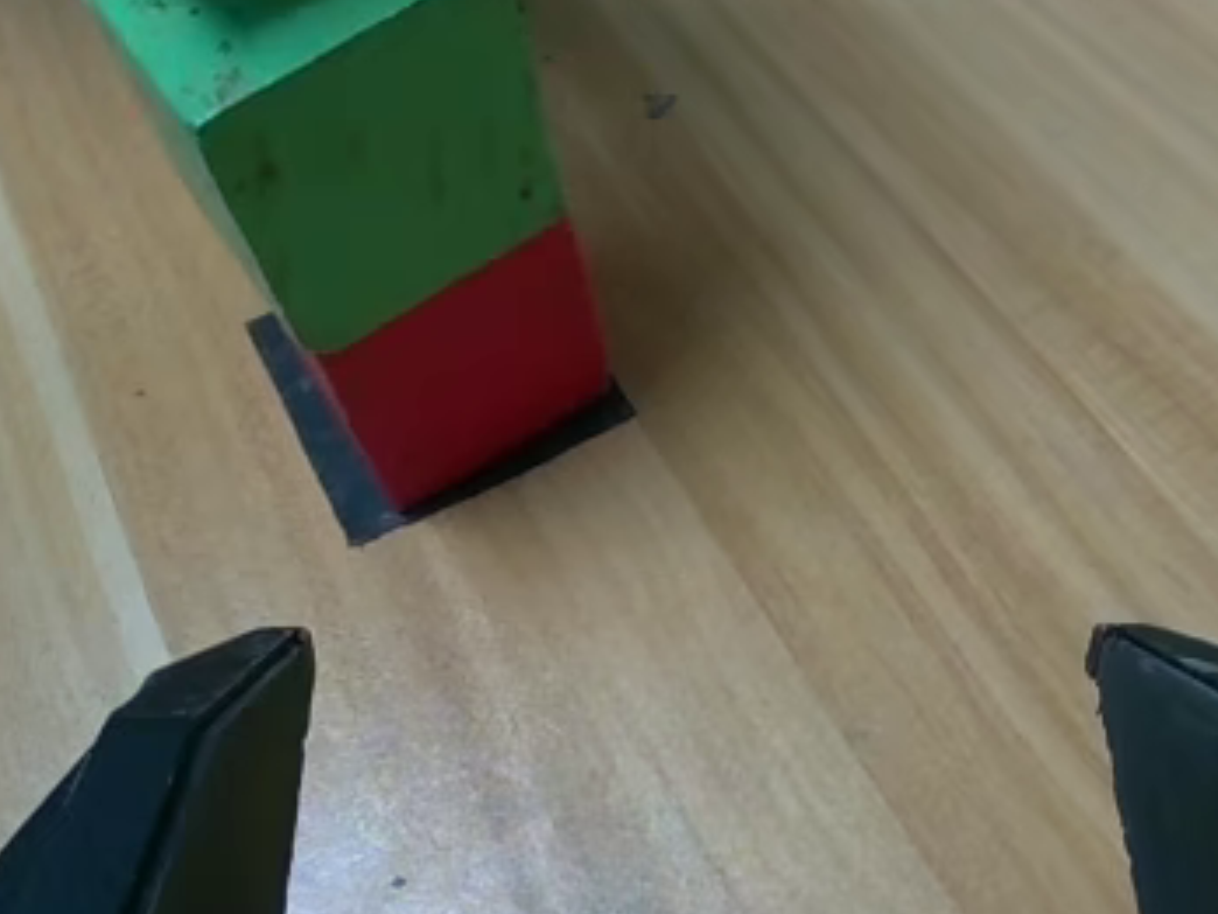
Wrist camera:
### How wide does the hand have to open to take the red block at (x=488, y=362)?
3.9 cm.

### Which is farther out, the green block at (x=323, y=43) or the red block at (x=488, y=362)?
The red block.

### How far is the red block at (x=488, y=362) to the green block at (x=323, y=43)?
5.7 cm.

